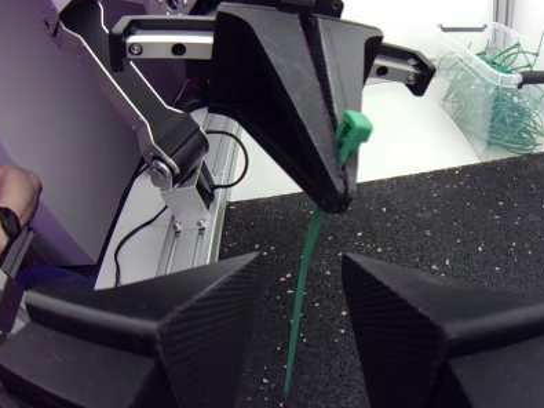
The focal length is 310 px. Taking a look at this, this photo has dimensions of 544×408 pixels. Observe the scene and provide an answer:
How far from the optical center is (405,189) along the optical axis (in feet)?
1.40

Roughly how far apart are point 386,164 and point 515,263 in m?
0.26

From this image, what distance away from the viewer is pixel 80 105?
1400mm

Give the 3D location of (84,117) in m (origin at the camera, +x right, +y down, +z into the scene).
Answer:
(-1.033, -0.437, 1.440)

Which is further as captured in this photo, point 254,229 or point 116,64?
point 254,229

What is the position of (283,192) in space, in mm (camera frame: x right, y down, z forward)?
(17, -18, 491)

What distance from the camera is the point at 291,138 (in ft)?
0.34

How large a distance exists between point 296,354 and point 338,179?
285 mm

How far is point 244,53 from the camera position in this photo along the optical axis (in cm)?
11.0

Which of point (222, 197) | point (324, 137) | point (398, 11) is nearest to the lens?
point (324, 137)

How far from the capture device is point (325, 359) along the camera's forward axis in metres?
0.30

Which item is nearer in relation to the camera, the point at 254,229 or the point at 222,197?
the point at 254,229

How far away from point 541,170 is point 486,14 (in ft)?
1.56

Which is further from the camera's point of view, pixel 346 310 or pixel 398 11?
pixel 398 11

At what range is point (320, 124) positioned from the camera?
8.3cm

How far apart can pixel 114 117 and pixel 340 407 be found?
75.79 inches

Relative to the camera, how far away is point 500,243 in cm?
32.0

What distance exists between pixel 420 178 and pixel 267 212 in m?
0.24

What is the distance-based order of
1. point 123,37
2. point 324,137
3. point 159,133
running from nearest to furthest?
point 324,137
point 123,37
point 159,133

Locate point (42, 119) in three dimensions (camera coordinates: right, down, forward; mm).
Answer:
(-1088, -357, 1131)

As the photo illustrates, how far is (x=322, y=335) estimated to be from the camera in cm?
31.6

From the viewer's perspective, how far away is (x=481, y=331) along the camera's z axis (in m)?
0.03

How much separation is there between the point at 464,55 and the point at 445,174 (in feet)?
0.62
